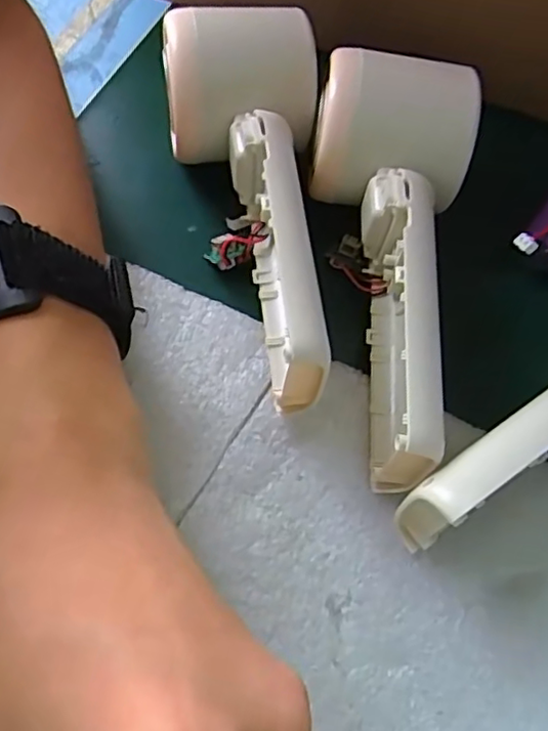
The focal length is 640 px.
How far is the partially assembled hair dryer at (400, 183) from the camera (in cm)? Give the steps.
Edge pixels: (423, 59), (375, 492)
Physical span ≈ 15.2 cm
Span in the image = √((423 − 375)² + (492 − 59)²) = 436 px
Depth = focal length × physical span ÷ span in the image = 640 × 15.2 ÷ 436 = 22.3 cm
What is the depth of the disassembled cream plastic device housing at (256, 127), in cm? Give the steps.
Edge pixels: (261, 7), (280, 411)
Physical span ≈ 14.3 cm
Span in the image = √((280 − 261)² + (411 − 7)²) = 404 px
Depth = focal length × physical span ÷ span in the image = 640 × 14.3 ÷ 404 = 22.7 cm
